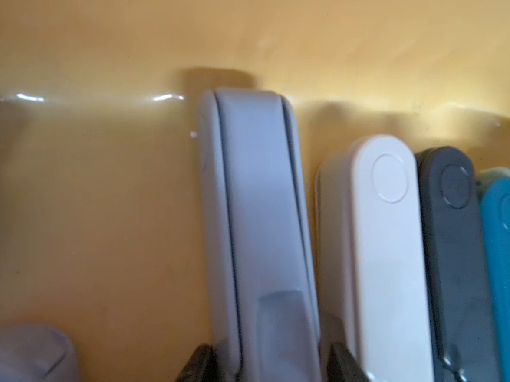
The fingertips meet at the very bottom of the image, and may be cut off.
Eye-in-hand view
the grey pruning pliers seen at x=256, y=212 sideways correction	0.3 centimetres left
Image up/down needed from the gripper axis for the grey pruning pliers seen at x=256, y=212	up
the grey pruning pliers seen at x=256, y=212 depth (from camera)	7.6 centimetres
